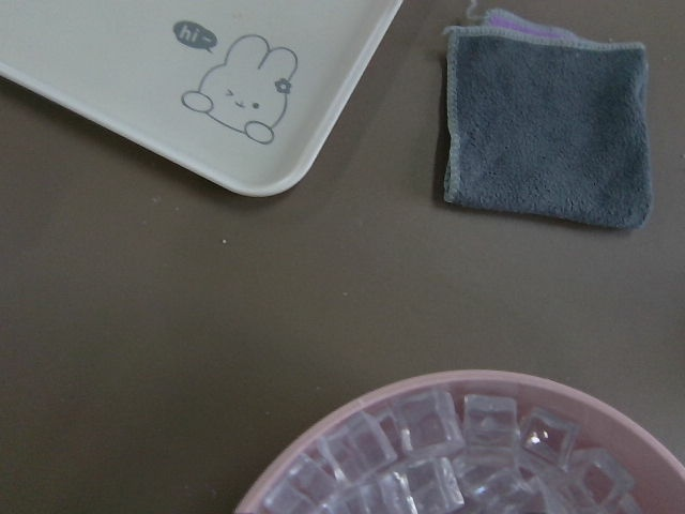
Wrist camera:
nearer to lens (the spot at pixel x=314, y=131 / the spot at pixel x=395, y=485): the spot at pixel x=395, y=485
distance camera to the spot at pixel x=290, y=296: 27.9 centimeters
measured depth of the spot at pixel x=599, y=99: 30.7 centimeters
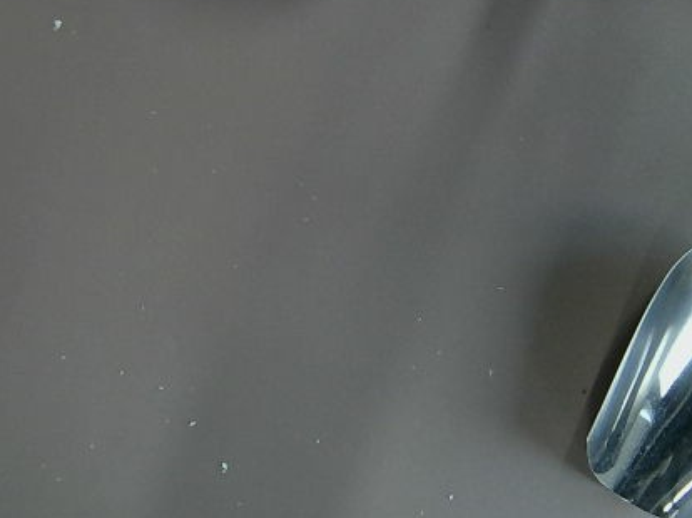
distance camera to the spot at pixel x=333, y=375: 39.2 centimeters
measured depth of the spot at pixel x=614, y=301: 38.7 centimeters
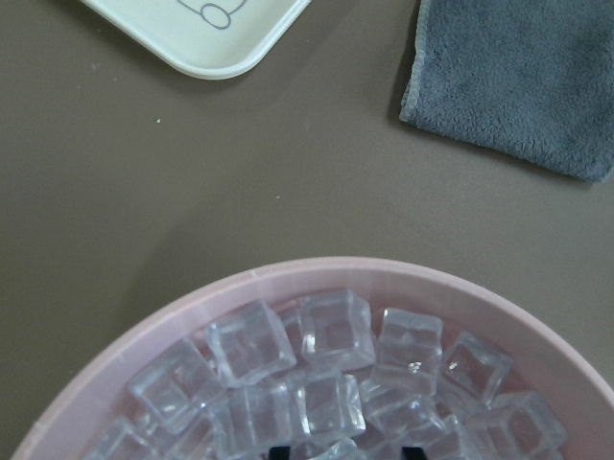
distance camera to the spot at pixel x=535, y=107: 24.8 centimeters
measured depth of the spot at pixel x=489, y=380: 15.9 centimeters
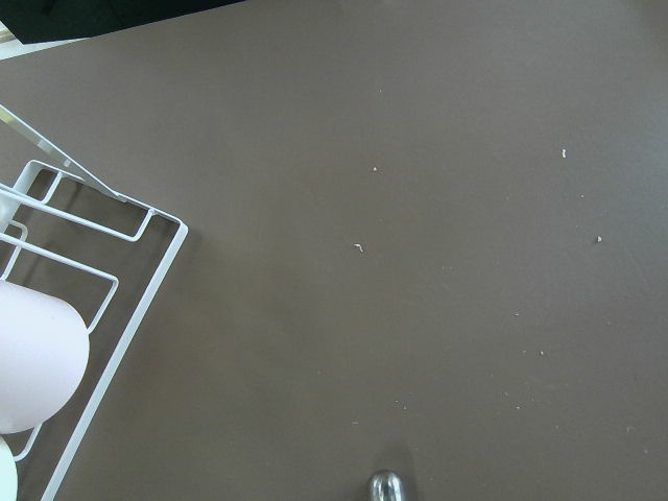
distance camera to the spot at pixel x=344, y=432: 33.2 centimeters
measured depth of the spot at pixel x=236, y=370: 34.3 centimeters
